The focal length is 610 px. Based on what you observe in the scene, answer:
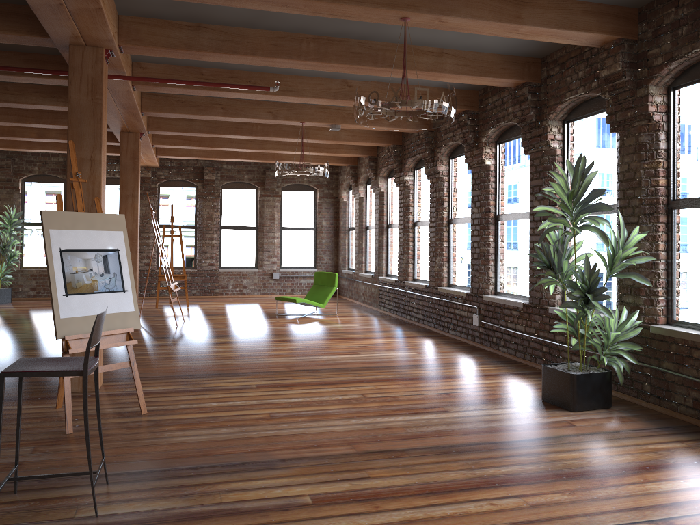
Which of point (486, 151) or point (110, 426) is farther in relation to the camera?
point (486, 151)

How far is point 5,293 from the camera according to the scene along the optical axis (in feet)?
42.0

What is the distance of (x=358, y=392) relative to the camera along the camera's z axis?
546 cm

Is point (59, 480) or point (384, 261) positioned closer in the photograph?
point (59, 480)

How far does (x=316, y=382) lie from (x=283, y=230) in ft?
31.8

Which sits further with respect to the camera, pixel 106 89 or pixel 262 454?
pixel 106 89

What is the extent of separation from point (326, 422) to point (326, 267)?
10924 mm

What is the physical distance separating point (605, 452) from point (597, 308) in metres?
1.30

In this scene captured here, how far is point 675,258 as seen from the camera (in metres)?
5.04

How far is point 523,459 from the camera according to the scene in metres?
3.81

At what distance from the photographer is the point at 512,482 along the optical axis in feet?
11.3

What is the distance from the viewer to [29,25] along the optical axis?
5.28m

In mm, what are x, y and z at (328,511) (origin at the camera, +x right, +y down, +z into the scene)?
(-108, 1388, 3034)

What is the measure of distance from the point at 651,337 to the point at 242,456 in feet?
11.4

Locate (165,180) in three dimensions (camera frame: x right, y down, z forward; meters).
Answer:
(-4.39, -1.29, 14.38)

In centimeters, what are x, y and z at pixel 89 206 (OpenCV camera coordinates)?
(-232, -25, 539)

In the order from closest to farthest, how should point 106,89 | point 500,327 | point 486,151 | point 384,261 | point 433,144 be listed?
point 106,89, point 500,327, point 486,151, point 433,144, point 384,261

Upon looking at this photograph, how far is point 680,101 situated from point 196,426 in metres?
4.65

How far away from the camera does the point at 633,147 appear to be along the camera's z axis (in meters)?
5.29

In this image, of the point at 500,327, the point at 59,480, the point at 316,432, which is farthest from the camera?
the point at 500,327

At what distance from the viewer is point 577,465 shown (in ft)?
12.2

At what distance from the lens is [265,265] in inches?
591

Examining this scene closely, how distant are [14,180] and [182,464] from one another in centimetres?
1210
